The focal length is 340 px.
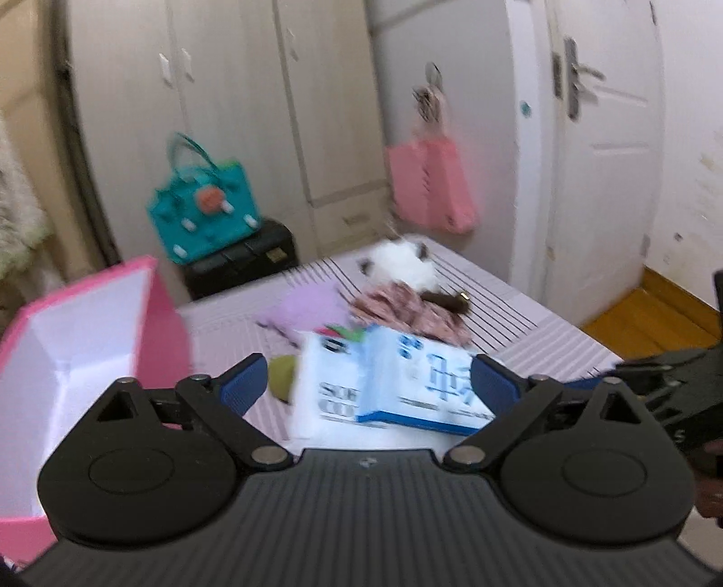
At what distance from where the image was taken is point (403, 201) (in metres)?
1.106

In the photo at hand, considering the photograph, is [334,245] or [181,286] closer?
[181,286]

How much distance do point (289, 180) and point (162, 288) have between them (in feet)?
2.968

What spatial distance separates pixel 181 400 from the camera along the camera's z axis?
0.258 ft

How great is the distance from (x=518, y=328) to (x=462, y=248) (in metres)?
0.757

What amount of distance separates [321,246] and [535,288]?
805 mm

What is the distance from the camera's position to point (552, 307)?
1024mm

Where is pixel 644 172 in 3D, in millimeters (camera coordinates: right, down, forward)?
(1127, -433, 961)

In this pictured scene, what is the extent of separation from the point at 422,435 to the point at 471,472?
0.160 m

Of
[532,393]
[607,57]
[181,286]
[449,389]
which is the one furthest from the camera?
[181,286]

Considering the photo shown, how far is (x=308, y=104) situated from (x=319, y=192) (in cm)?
33.0

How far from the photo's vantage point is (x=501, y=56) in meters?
0.628

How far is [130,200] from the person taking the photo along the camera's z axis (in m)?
0.865

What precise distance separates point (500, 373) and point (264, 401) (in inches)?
9.18

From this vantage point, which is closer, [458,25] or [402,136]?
[458,25]

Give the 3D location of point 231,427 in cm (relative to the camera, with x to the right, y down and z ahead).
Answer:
(-3.1, 3.5, 7.0)

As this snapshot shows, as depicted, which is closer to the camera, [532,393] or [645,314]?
[532,393]

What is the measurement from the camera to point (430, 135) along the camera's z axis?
3.130 feet

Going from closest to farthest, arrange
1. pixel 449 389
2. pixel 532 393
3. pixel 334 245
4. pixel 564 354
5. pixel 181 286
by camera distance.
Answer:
pixel 532 393
pixel 449 389
pixel 564 354
pixel 181 286
pixel 334 245

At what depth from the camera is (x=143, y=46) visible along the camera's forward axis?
0.682 meters

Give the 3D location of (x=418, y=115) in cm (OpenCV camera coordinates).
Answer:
(16.6, -50.7, 94.9)

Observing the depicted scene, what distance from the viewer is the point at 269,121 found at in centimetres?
101.7

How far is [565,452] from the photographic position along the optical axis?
0.179ft
